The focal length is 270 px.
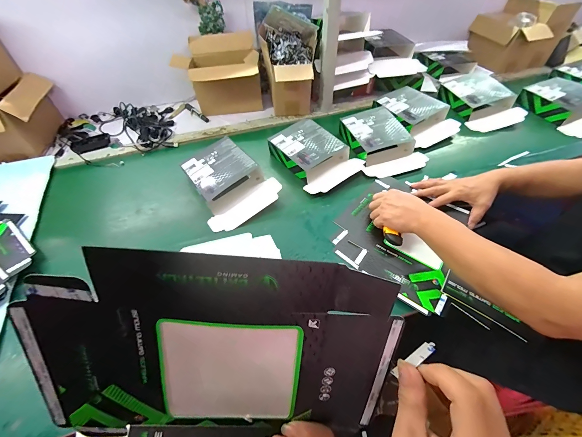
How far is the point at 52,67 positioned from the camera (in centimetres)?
93.8

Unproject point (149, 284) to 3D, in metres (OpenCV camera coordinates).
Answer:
(-0.106, 0.050, 0.200)

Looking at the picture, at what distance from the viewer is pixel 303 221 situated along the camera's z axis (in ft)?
2.13

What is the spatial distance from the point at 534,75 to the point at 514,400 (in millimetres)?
1237

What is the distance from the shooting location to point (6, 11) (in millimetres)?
687

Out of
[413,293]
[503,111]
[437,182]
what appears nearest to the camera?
[413,293]

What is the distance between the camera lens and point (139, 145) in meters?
0.88

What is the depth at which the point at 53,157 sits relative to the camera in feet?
2.71

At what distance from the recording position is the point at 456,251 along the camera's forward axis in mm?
495

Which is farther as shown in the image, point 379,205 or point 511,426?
point 511,426

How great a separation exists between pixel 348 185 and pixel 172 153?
570 mm

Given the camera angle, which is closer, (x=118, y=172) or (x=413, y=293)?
(x=413, y=293)

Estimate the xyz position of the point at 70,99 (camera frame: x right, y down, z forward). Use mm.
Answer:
(-832, -451, 1008)

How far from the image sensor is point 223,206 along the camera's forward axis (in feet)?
2.23

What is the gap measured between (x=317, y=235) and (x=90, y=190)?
2.167 ft

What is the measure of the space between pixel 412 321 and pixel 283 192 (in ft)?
1.56

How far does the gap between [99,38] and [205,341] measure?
111.9cm

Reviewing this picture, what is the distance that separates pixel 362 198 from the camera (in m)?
0.70

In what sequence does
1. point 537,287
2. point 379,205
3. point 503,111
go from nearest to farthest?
1. point 537,287
2. point 379,205
3. point 503,111

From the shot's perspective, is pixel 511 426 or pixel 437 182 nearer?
pixel 437 182

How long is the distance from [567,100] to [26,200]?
5.527 ft

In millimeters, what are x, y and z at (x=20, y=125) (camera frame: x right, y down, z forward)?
(-786, -270, 777)

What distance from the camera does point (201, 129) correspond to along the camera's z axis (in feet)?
3.15
